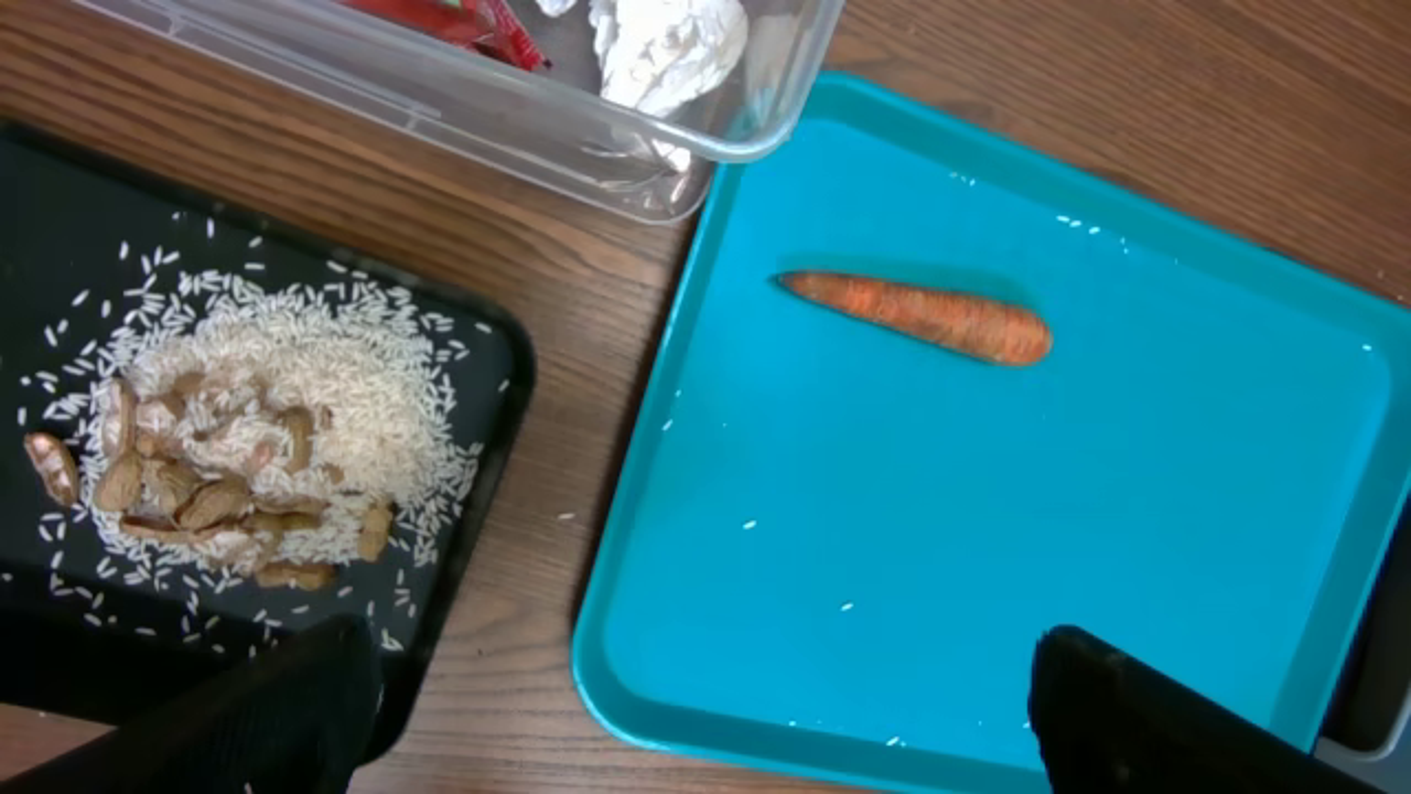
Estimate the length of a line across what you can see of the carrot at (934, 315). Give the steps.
True size ≈ 12.4 cm
Opposite edges: (784, 275), (1050, 346)
Apparent size = √((1050 - 784)² + (346 - 275)²) = 275 px
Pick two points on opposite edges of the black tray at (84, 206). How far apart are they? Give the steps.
True size ≈ 19.8 cm
Opposite edges: (95, 717), (278, 223)
Apparent size = √((278 - 95)² + (717 - 223)²) = 527 px
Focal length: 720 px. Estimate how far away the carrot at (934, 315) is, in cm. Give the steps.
Distance = focal length × true size / apparent size = 720 × 12.4 / 275 = 32.5 cm
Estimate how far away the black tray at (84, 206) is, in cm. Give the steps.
Distance = focal length × true size / apparent size = 720 × 19.8 / 527 = 27.1 cm
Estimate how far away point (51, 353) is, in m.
0.258
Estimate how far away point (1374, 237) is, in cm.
37.7
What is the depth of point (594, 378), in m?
0.304
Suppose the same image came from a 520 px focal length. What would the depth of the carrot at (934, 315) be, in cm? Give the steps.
Distance = focal length × true size / apparent size = 520 × 12.4 / 275 = 23.4 cm
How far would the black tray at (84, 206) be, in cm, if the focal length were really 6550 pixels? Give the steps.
Distance = focal length × true size / apparent size = 6550 × 19.8 / 527 = 246.1 cm
